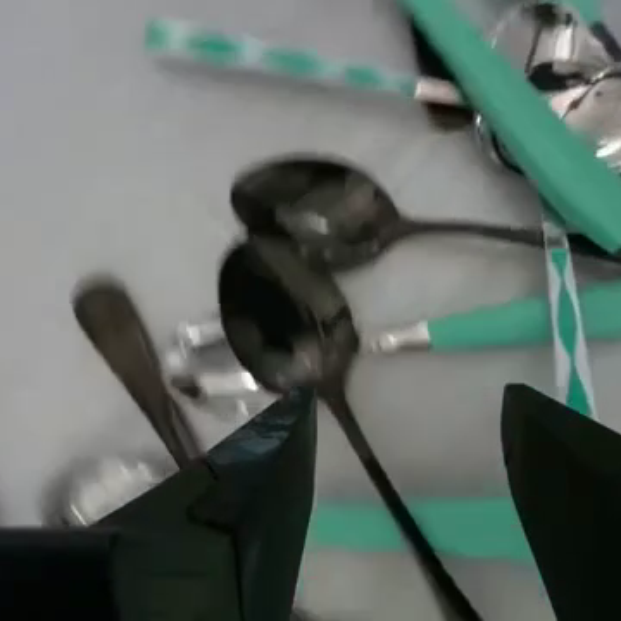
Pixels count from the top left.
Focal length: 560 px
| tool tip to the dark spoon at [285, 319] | 0.071 m. |
